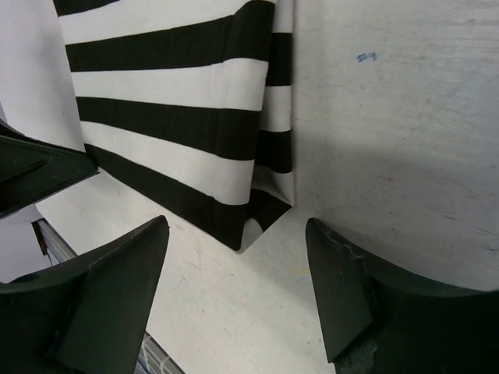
Fingertips to the striped fabric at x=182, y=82, what's the distance?
(A) 5.6 inches (B) 3.3 inches (C) 16.4 inches (D) 9.6 inches
B
